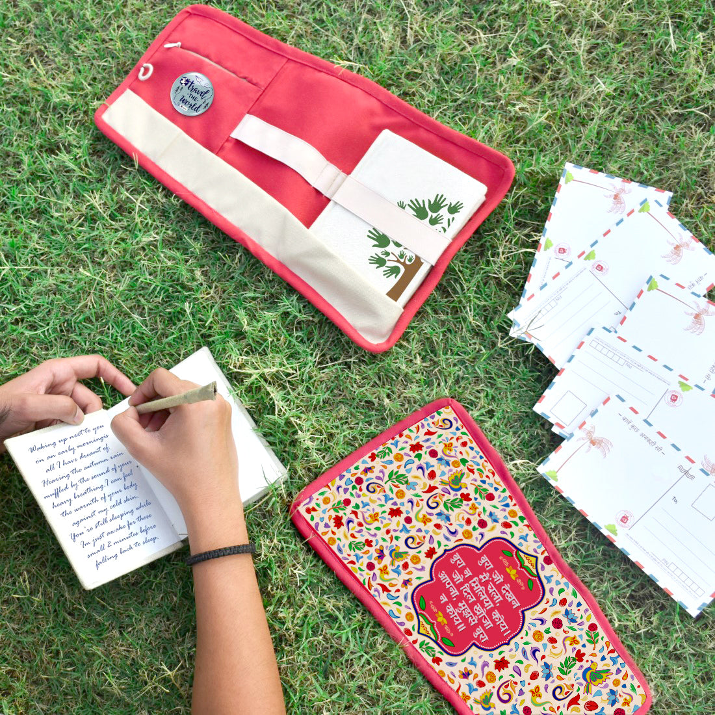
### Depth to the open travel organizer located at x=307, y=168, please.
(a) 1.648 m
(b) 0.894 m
b

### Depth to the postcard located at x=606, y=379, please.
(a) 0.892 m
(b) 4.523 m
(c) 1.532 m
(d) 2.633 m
a

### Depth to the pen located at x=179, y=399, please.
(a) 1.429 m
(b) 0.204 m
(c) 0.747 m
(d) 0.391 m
c

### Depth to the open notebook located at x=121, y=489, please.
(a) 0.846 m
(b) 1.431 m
a

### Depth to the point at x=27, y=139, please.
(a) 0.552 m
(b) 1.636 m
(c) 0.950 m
c

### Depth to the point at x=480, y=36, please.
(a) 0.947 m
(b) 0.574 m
a

